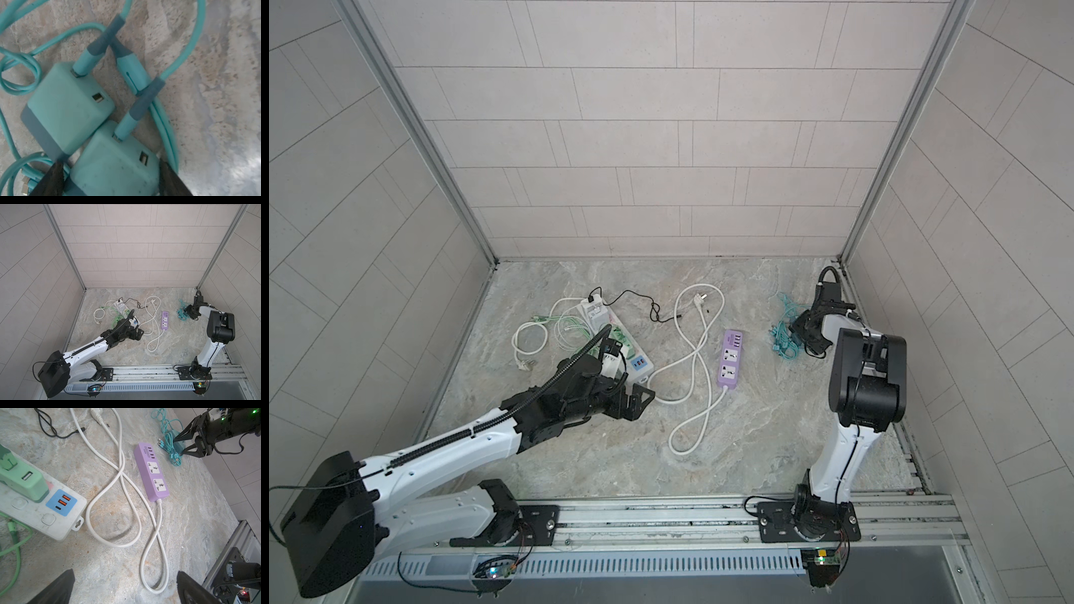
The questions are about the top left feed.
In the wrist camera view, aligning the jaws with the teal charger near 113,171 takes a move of 2 millimeters right and 13 millimeters up.
